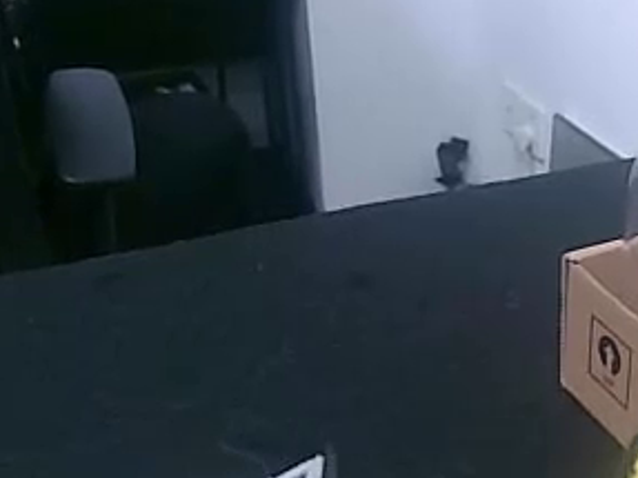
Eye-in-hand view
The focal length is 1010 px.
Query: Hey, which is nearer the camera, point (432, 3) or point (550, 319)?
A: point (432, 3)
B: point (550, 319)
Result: B
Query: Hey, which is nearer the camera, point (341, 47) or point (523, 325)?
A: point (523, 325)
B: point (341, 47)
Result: A
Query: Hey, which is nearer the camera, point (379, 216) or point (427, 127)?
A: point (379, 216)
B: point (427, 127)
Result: A
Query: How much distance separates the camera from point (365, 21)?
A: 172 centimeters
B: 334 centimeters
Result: A
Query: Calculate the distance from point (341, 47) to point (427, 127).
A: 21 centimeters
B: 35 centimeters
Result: A
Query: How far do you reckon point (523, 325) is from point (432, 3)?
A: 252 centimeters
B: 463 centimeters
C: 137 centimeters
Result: C
